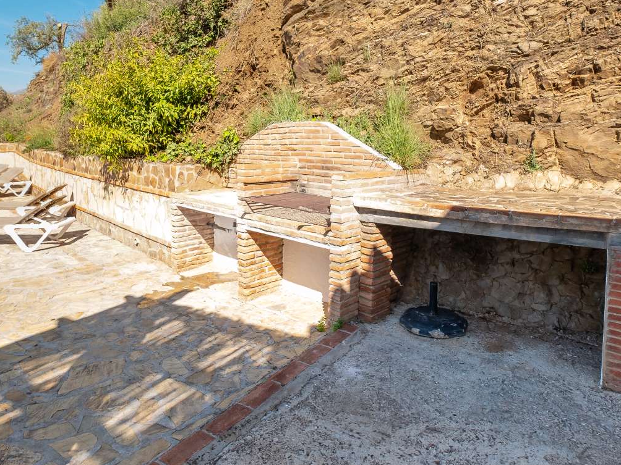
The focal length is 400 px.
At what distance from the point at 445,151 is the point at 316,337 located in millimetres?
3358

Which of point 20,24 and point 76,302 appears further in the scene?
point 20,24

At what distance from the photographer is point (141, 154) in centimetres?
893

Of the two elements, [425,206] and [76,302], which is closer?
[425,206]

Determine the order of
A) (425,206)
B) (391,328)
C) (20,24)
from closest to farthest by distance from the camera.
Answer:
(425,206)
(391,328)
(20,24)

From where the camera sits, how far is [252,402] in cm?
360

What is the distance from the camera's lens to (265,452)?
299 cm

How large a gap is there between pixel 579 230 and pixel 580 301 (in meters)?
1.60

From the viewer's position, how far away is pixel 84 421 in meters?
3.67

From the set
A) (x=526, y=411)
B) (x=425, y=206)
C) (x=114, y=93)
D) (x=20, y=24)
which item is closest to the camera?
(x=526, y=411)

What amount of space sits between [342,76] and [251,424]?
6.19m

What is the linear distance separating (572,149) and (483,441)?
3753 millimetres

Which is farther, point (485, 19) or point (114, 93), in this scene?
point (114, 93)

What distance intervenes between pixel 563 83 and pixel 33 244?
35.2ft

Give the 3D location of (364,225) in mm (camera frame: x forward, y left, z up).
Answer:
(4712, -669, 85)

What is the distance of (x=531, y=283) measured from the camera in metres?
4.47

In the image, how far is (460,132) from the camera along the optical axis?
19.0ft

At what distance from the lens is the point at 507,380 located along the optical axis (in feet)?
11.5

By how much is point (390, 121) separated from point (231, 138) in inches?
136

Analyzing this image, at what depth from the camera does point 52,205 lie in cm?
1136

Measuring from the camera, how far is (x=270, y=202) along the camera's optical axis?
5663mm

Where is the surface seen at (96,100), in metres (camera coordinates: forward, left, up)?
(9.07, 4.40, 2.79)

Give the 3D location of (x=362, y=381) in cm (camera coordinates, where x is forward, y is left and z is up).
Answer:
(370, -50, -136)
